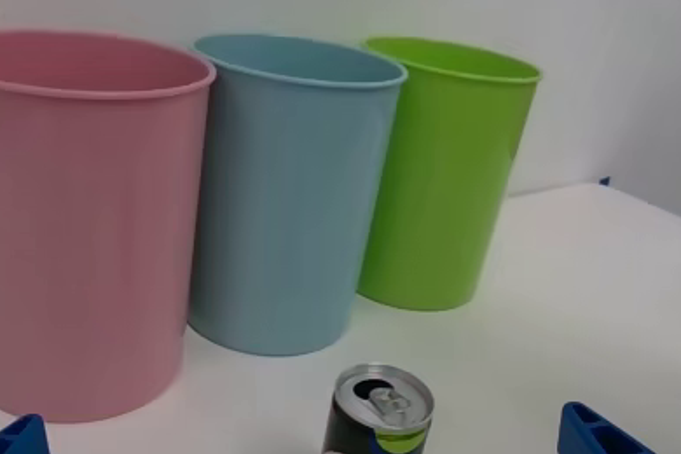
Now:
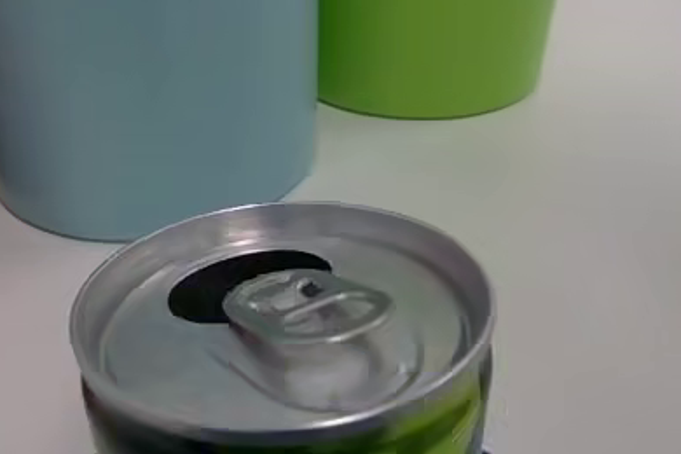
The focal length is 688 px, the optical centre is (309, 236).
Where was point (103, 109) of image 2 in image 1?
[270, 293]
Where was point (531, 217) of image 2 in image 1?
[461, 369]
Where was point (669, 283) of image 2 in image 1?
[520, 409]
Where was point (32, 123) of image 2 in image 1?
[233, 294]
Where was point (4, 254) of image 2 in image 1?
[200, 353]
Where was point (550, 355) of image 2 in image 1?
[459, 431]
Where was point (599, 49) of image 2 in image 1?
[515, 277]
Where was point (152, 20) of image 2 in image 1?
[303, 260]
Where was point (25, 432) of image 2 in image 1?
[232, 433]
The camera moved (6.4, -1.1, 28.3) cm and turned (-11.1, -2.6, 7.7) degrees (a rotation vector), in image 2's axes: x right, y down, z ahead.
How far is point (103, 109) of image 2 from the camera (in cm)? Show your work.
Same point in image 1: (270, 293)
Lens distortion: small
With the camera's turn undone = (270, 293) rotated by (11.1, 2.6, -7.7) degrees = (300, 162)
Shift in x = 300 - 103 = 197 px
Pixels from centre = 300 - 309 = -9 px
Depth = (focal length * move right - pixels from centre * move ahead) / shift = (688 * 6.4 - (-9) * 28.3) / 197 = (4403.2 - (-254.7)) / 197 = 4657.9 / 197 = 23.6 cm
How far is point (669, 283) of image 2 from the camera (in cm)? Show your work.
Same point in image 1: (520, 409)
Lens distortion: small
With the camera's turn undone = (520, 409) rotated by (11.1, 2.6, -7.7) degrees = (561, 243)
Shift in x = 561 - 669 = -108 px
Pixels from centre = 561 - 309 = 252 px
Depth = (focal length * move right - pixels from centre * move ahead) / shift = (688 * 6.4 - 252 * 28.3) / (-108) = (4403.2 - 7131.6) / (-108) = -2728.4 / (-108) = 25.3 cm
